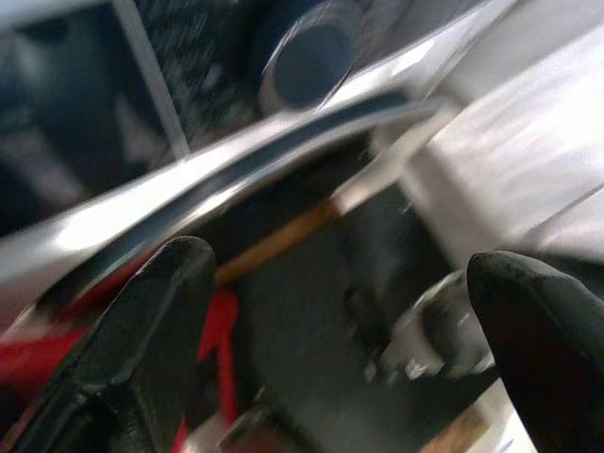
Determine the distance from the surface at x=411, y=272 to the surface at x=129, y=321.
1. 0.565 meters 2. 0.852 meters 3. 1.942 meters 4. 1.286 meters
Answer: 2.
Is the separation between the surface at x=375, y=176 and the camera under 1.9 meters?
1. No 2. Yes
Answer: 2.
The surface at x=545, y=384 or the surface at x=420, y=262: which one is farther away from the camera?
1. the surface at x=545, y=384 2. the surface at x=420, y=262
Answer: 2.
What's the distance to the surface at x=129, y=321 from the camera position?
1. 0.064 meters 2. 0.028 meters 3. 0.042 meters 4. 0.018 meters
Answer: 1.
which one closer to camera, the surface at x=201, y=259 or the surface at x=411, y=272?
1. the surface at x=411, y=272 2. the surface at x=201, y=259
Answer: 2.
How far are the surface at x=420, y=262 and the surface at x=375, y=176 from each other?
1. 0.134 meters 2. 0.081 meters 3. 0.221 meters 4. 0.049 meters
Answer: 3.
